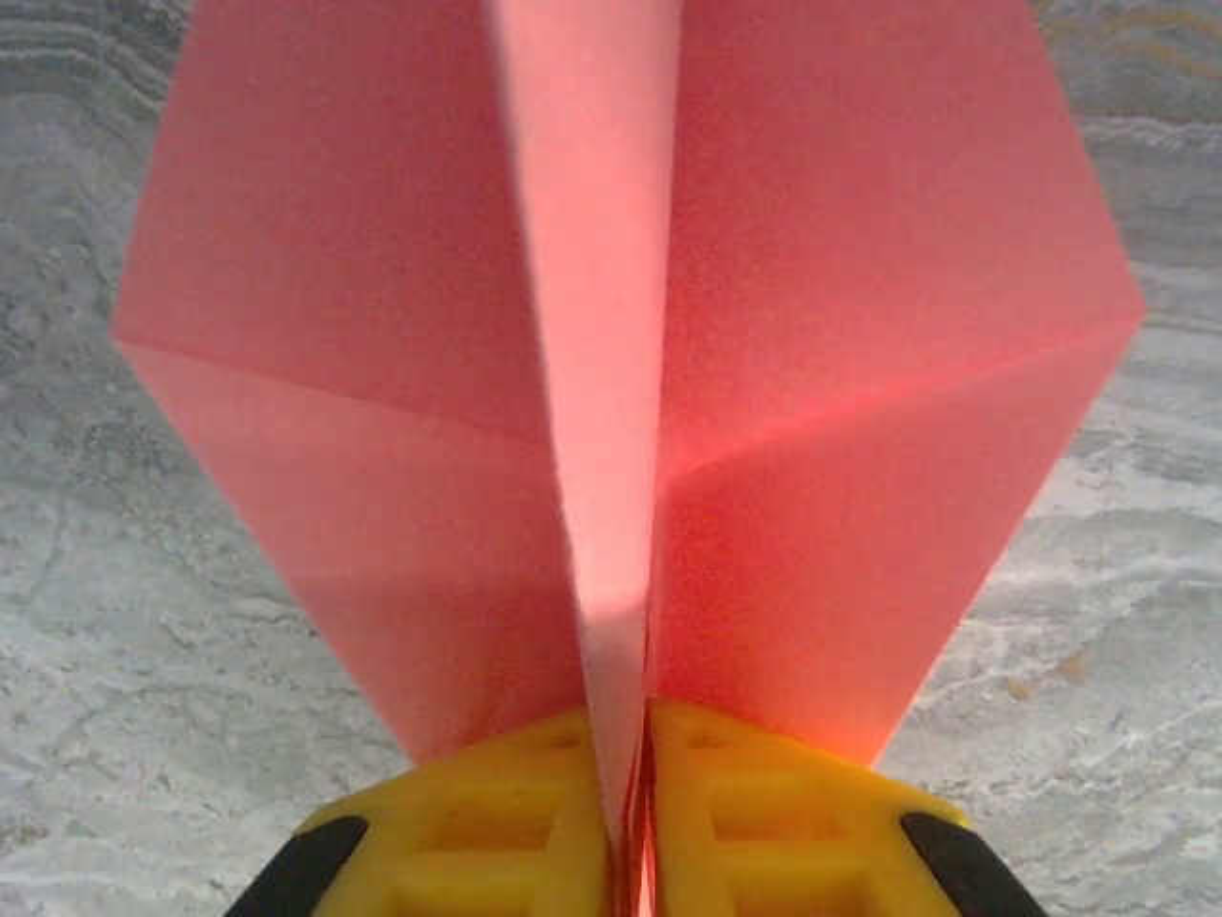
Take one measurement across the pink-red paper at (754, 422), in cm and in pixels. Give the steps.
Actual span: about 11.1 cm
Edges: (172, 422), (1077, 422)
Apparent span = 1077 - 172 = 905 px
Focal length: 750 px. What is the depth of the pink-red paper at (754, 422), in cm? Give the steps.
Depth = focal length * actual span / apparent span = 750 * 11.1 / 905 = 9.2 cm
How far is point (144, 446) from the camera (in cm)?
9.1
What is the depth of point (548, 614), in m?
0.092
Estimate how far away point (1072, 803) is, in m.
0.108
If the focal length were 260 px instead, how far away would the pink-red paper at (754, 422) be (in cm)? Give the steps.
Depth = focal length * actual span / apparent span = 260 * 11.1 / 905 = 3.2 cm
